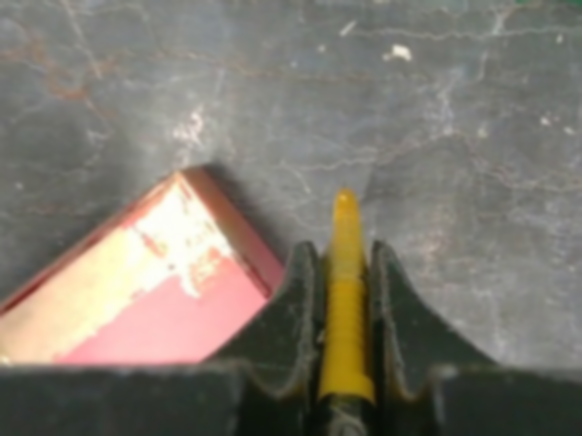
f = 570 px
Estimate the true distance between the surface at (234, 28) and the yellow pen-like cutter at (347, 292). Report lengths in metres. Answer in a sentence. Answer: Going straight from the surface at (234, 28) to the yellow pen-like cutter at (347, 292) covers 0.147 meters.
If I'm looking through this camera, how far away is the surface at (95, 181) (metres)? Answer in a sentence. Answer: The camera sees the surface at (95, 181) at a depth of 0.246 meters.
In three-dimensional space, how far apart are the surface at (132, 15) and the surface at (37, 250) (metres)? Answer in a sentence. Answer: Taking depth into account, the surface at (132, 15) and the surface at (37, 250) are 0.106 meters apart.
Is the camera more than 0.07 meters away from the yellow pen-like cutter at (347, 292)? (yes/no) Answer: Yes
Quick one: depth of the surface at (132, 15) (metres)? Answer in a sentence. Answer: Seen from the camera, the surface at (132, 15) lies at a depth of 0.233 meters.
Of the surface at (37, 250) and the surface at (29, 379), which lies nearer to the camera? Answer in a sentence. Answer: In this photo, of the surface at (37, 250) and the surface at (29, 379), the one closer to the camera is the surface at (29, 379).
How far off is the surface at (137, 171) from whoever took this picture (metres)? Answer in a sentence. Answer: The photo places the surface at (137, 171) at a depth of 0.243 meters.
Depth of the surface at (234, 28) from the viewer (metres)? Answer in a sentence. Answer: The distance between the lens and the surface at (234, 28) is 0.229 meters.
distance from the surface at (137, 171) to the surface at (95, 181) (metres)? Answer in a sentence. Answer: The Euclidean distance from the surface at (137, 171) to the surface at (95, 181) measures 0.019 meters.
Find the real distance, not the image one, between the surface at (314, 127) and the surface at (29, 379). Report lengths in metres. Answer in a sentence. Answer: The straight-line distance between the surface at (314, 127) and the surface at (29, 379) is 0.201 meters.
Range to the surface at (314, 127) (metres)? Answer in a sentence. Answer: The photo places the surface at (314, 127) at a depth of 0.231 meters.
